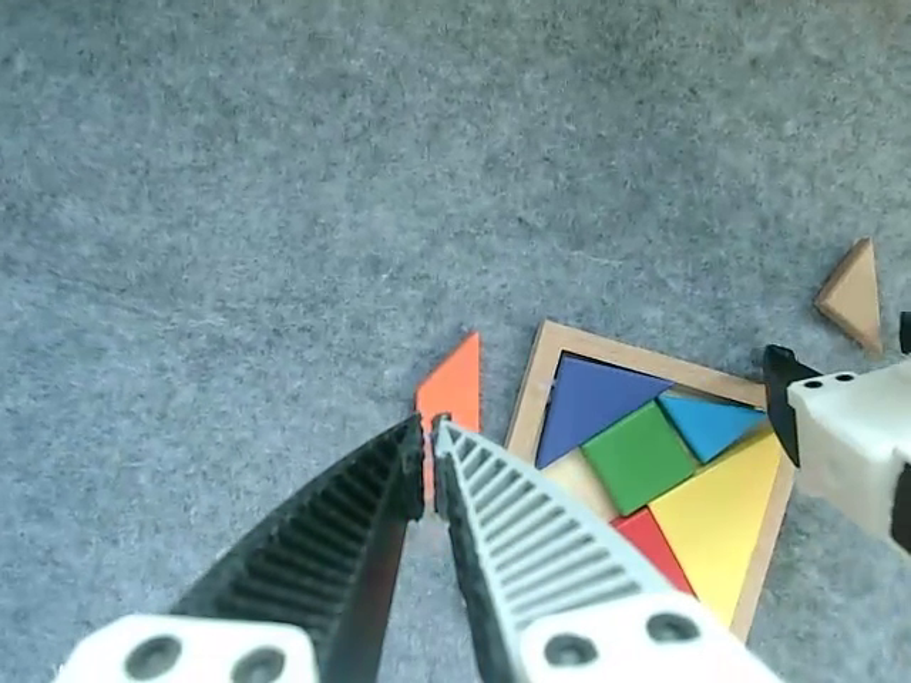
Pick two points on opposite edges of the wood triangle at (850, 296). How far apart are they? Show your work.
Real size ≈ 2.5 cm
Edge pixels: (815, 299), (877, 295)
Apparent size = √((877 − 815)² + (299 − 295)²) = 62 px
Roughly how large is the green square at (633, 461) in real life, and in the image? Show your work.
Real size ≈ 3.6 cm
Edge pixels: (603, 480), (678, 434)
Apparent size = √((678 − 603)² + (480 − 434)²) = 88 px
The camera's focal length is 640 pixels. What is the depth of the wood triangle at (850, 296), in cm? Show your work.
Depth = focal length × real size / apparent size = 640 × 2.5 / 62 = 25.8 cm
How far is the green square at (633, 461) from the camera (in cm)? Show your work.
Depth = focal length × real size / apparent size = 640 × 3.6 / 88 = 26.2 cm
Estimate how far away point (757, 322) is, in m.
0.276
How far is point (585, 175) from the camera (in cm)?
26.8
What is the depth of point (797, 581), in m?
0.279
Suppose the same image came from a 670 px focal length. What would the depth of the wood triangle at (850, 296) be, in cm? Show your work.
Depth = focal length × real size / apparent size = 670 × 2.5 / 62 = 27.0 cm
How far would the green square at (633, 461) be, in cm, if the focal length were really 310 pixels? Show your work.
Depth = focal length × real size / apparent size = 310 × 3.6 / 88 = 12.7 cm
